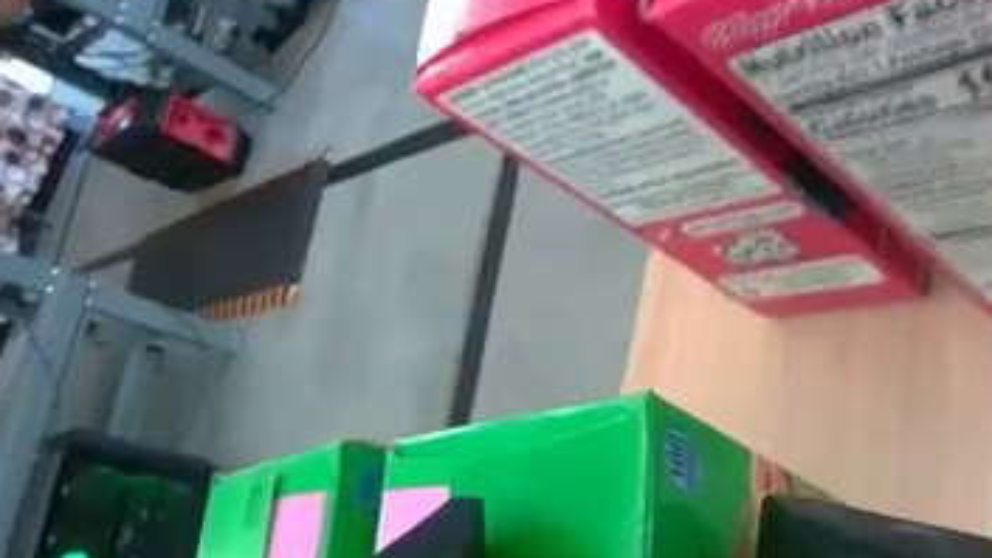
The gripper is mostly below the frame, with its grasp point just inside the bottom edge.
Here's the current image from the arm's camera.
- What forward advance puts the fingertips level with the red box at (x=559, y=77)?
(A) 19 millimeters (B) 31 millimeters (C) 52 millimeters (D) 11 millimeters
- (C)
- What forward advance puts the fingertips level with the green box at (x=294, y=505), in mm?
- 14 millimeters
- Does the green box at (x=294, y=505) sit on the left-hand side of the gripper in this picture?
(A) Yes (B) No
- (A)
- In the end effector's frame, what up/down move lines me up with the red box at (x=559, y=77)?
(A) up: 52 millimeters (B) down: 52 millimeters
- (A)
